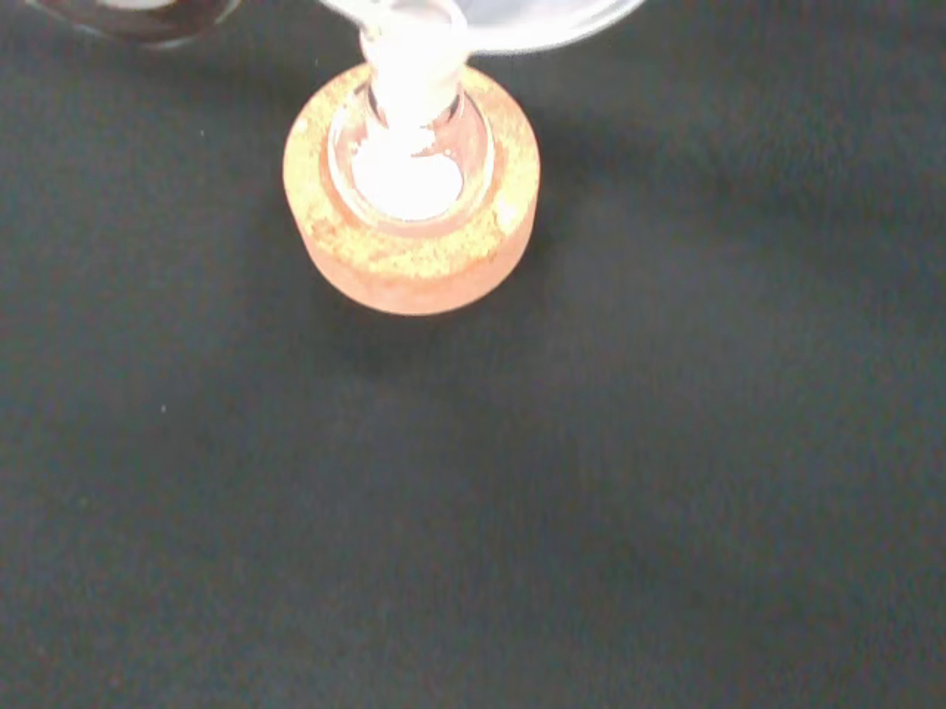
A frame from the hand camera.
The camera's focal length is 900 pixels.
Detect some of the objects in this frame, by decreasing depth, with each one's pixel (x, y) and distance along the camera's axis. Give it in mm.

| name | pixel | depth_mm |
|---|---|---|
| round cork ring | [376, 269] | 266 |
| glass flask | [410, 152] | 262 |

